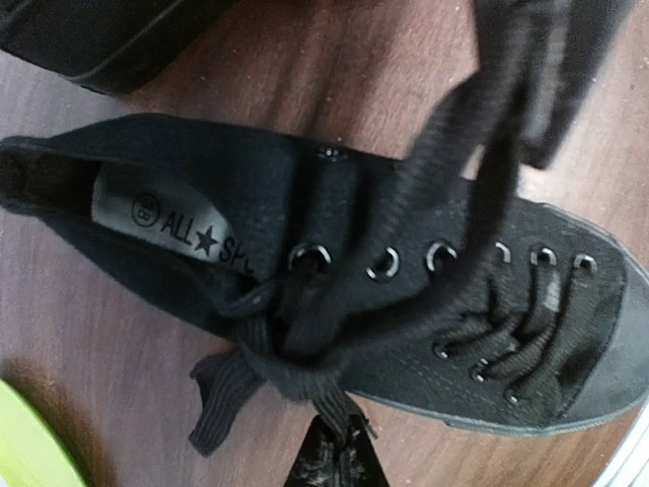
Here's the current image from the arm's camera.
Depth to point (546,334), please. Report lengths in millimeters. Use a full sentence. Seen from the camera, point (546,334) lies at a depth of 85 mm.
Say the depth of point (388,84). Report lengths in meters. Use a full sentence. Point (388,84) is at a depth of 0.123 m.
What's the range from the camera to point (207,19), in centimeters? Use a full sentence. The camera sees point (207,19) at a depth of 11.8 cm.
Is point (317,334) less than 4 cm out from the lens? Nope
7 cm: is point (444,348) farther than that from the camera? Yep
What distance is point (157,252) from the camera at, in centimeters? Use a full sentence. Point (157,252) appears at a camera distance of 8.9 cm.
